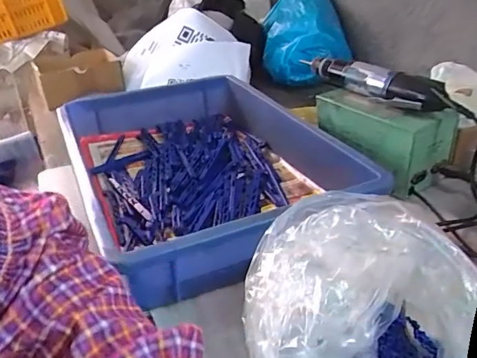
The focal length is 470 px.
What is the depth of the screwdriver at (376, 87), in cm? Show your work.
Edges: (300, 60), (446, 97)
True size across the view ≈ 20.4 cm
Apparent size = √((446 − 300)² + (97 − 60)²) = 151 px
Distance = focal length × true size / apparent size = 470 × 20.4 / 151 = 63.5 cm
